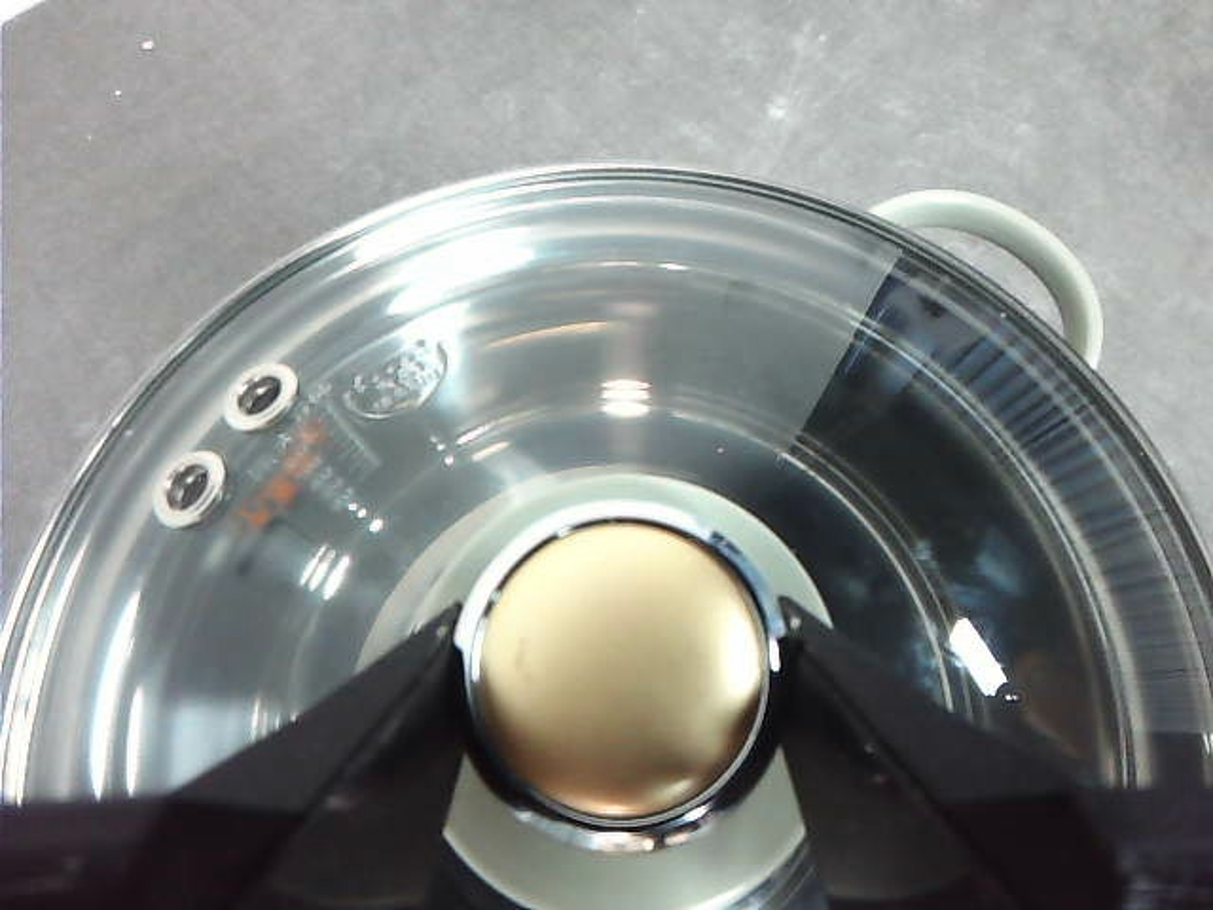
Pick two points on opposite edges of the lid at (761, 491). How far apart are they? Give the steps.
Real size ~ 22.7 cm
Edge pixels: (72, 491), (1172, 491)
Apparent size = 1172 - 72 = 1100 px
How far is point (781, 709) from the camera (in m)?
0.124
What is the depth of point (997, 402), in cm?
19.7
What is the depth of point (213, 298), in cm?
35.4
